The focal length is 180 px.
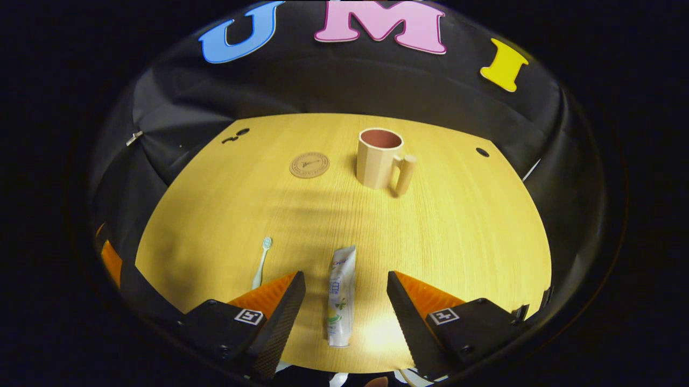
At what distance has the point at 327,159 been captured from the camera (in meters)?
0.381

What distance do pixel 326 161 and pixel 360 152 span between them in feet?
0.380

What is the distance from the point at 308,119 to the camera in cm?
53.8

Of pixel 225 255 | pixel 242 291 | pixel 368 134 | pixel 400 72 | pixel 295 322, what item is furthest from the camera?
pixel 400 72

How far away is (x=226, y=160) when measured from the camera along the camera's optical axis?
0.405 metres

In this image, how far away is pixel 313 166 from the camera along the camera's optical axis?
1.200ft

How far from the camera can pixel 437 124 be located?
522 millimetres

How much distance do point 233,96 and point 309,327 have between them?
78.2cm

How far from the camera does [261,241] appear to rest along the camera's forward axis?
25.0cm

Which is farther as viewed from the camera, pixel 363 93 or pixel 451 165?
pixel 363 93

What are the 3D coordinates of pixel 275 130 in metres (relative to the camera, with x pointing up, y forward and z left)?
(0.252, 0.497, 0.229)

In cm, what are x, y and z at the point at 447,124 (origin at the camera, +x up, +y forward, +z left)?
(30.8, 50.7, -37.2)

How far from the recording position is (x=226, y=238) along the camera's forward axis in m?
0.249

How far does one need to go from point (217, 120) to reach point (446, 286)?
0.954 m

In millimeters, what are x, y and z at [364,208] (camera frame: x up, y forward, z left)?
(-19, 295, -32)

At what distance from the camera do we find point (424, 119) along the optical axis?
1.679ft

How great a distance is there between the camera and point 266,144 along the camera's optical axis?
1.447 ft

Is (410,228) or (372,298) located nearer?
(372,298)

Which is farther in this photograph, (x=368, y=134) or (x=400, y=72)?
(x=400, y=72)

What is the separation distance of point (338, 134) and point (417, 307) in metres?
0.477

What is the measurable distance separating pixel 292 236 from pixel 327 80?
19.94 inches

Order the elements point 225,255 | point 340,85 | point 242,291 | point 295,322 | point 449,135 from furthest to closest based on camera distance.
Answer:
point 449,135, point 340,85, point 225,255, point 242,291, point 295,322

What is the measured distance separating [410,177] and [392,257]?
14.2cm
